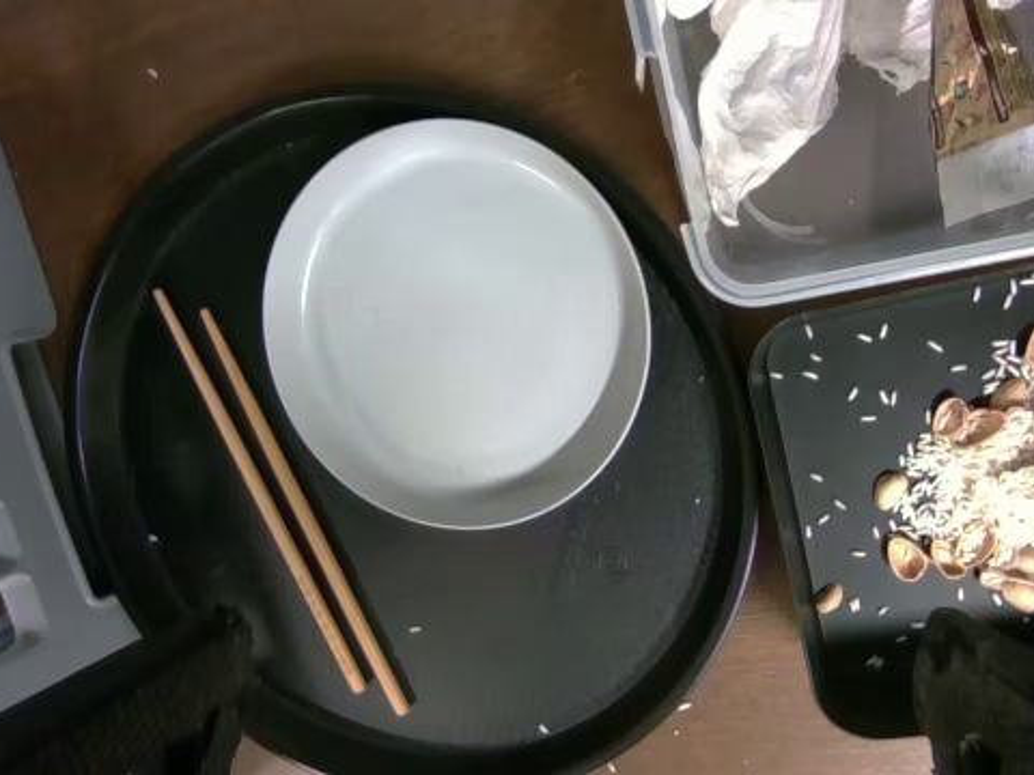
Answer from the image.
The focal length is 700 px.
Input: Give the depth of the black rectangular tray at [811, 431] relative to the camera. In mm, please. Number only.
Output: 315
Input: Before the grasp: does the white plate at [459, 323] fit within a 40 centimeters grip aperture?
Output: Yes
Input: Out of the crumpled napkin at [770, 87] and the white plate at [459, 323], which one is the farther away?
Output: white plate
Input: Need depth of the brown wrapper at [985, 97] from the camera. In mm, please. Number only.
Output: 218
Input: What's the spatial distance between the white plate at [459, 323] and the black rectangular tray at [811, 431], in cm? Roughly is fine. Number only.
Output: 17
